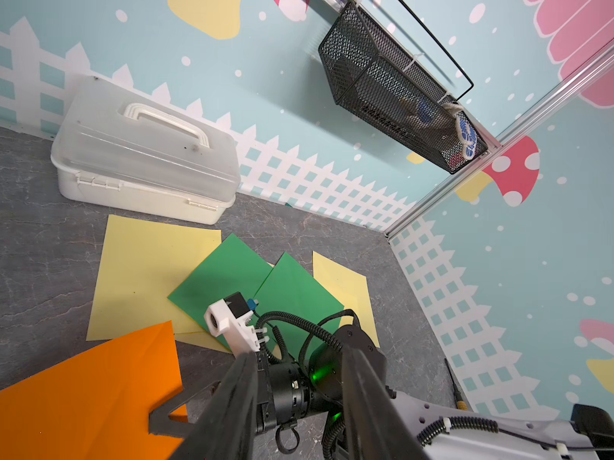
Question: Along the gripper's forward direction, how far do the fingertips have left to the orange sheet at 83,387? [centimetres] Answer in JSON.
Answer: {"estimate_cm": 7.4}

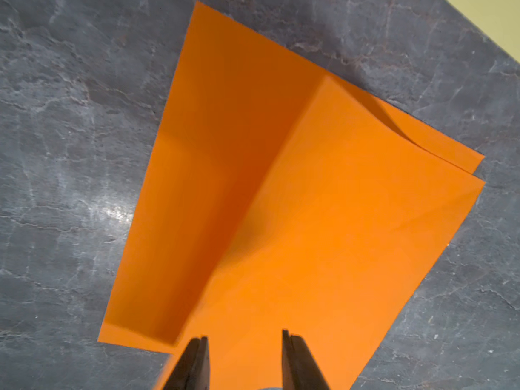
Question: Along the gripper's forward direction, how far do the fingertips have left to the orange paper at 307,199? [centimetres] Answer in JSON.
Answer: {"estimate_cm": 8.8}

